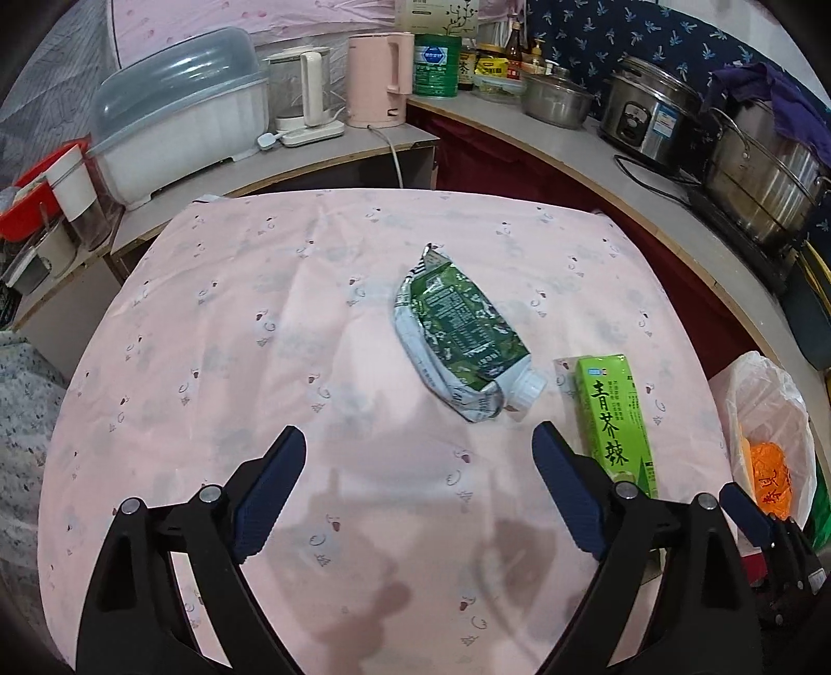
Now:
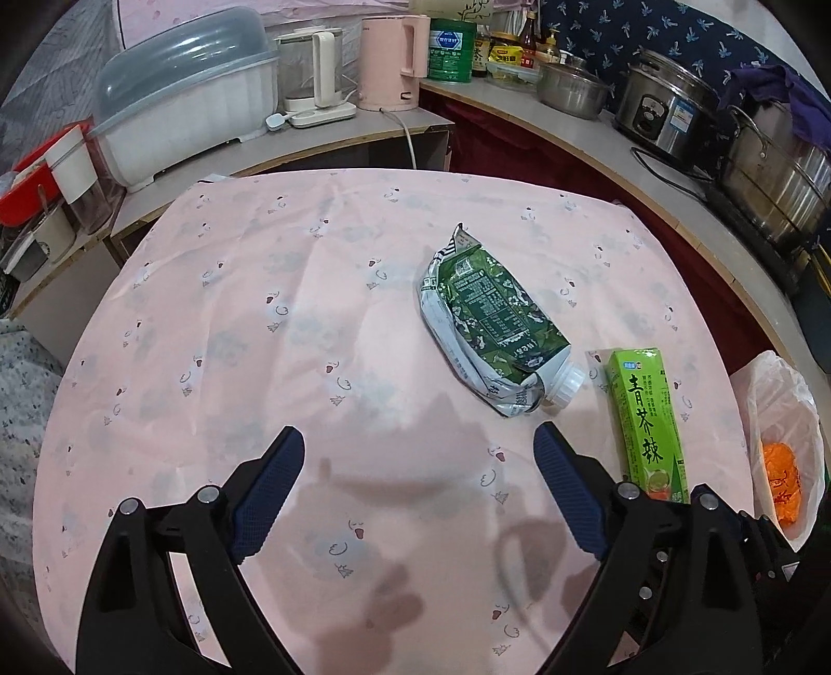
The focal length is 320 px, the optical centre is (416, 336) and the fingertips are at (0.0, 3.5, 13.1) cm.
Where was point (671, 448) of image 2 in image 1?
[639, 450]
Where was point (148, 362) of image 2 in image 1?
[149, 374]
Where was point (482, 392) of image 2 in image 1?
[448, 399]
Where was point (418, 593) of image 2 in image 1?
[400, 593]
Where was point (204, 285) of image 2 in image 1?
[200, 303]
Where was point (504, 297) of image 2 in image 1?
[472, 311]
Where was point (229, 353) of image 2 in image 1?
[223, 366]
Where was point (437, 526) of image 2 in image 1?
[410, 525]
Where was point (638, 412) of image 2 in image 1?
[601, 416]
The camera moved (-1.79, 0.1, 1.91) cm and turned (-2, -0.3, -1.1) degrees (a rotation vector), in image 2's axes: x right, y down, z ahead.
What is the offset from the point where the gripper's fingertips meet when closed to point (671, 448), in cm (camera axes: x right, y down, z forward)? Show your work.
Same point in image 1: (639, 450)
Lens distortion: too large to triangulate
Depth ~ 15.3 cm
Right of the camera ~ 17.0 cm
Down from the camera ~ 7.4 cm
From the fingertips = (right, down, depth) - fingertips = (17.0, 7.4, 15.3) - (0.0, 3.5, 13.1) = (17.0, 3.9, 2.2) cm
Between the fingers? no
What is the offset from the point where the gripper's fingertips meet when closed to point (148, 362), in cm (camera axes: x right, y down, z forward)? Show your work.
Same point in image 1: (149, 374)
Lens distortion: too large to triangulate
Depth ~ 19.2 cm
Right of the camera ~ -21.8 cm
Down from the camera ~ 2.1 cm
From the fingertips = (right, down, depth) - fingertips = (-21.8, 2.1, 19.2) - (0.0, 3.5, 13.1) = (-21.8, -1.4, 6.1) cm
Between the fingers? no
